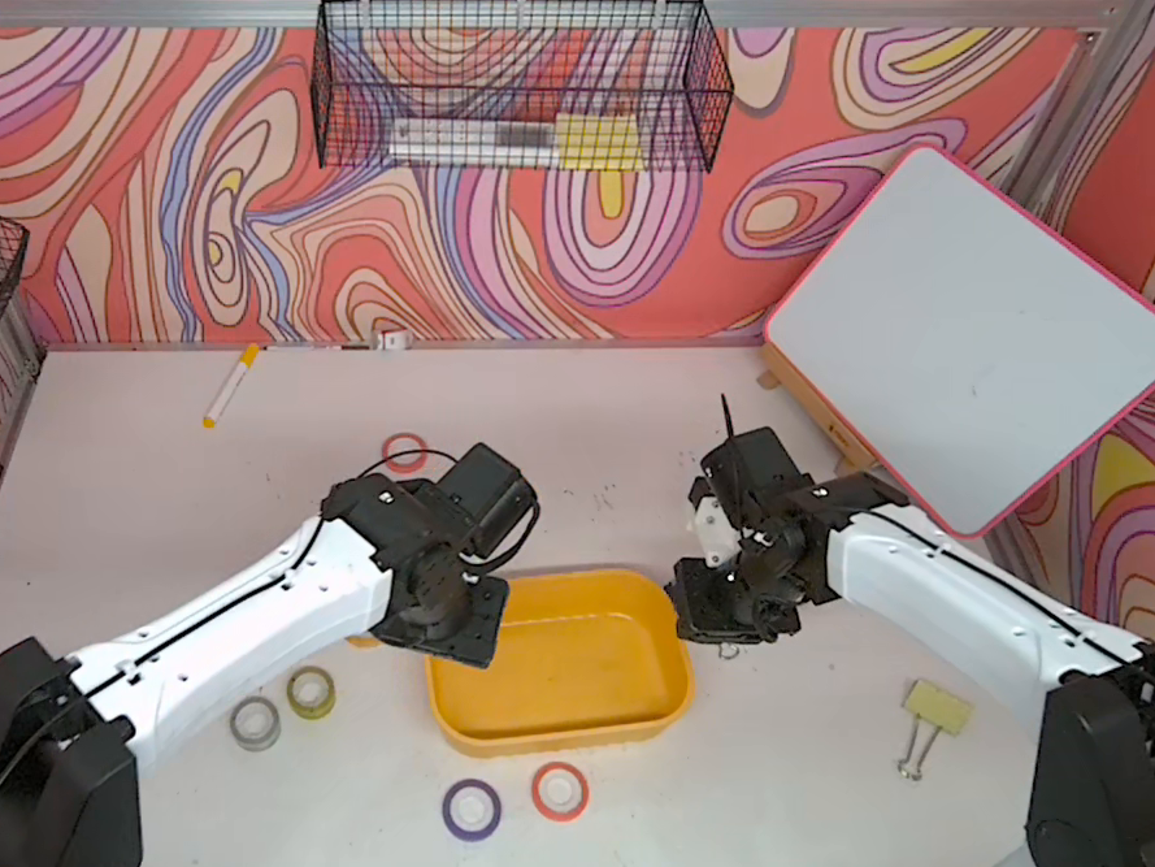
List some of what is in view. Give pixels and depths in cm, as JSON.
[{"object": "white board pink edge", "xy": [981, 365], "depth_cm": 97.8}, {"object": "purple tape roll", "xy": [470, 810], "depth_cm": 85.7}, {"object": "items in back basket", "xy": [420, 139], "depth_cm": 83.3}, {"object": "clear grey tape roll", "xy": [253, 720], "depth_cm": 90.7}]
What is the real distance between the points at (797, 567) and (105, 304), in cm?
90.7
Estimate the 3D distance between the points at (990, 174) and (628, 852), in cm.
84.0
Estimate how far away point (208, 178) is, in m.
1.080
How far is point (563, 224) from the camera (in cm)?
113.9
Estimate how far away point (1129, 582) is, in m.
0.929
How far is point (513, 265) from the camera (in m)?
1.184
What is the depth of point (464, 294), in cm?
121.2
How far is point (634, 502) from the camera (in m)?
1.076
